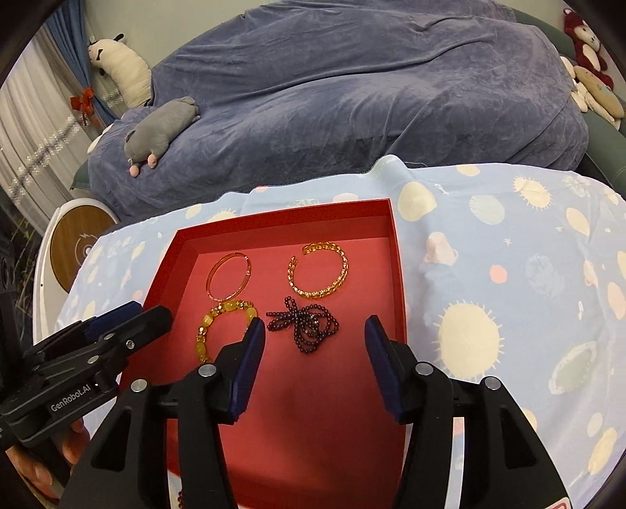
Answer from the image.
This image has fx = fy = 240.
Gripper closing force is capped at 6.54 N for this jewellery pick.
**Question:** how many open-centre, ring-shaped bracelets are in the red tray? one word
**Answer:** Three

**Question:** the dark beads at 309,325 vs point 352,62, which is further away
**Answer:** Point 352,62.

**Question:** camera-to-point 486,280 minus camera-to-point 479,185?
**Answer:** Roughly -2.4 inches.

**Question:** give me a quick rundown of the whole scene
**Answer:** A red tray holding some jewellery sits on a light blue patterned cloth, with black gripper jaws reaching in from the bottom of the view. Behind it is a sofa draped in a blue-grey cover with plush toys on it, and there are curtains on the left.

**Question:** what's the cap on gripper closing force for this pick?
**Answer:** The closing force is capped at 6.54 N.

